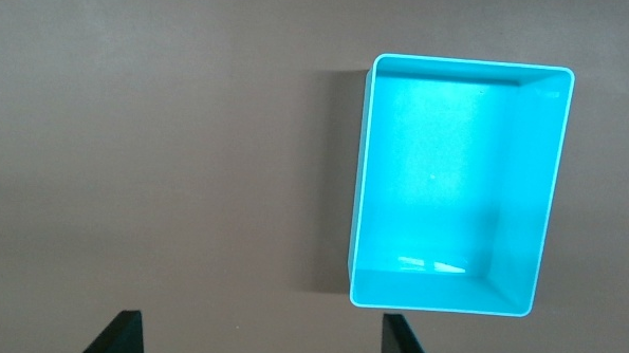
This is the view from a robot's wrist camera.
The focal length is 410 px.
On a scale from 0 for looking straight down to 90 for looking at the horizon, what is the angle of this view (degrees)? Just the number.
11
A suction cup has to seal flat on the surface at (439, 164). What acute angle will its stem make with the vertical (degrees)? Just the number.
0
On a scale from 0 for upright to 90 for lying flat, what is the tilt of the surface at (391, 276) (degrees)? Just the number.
5
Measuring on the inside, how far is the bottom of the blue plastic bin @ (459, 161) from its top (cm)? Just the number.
9.6
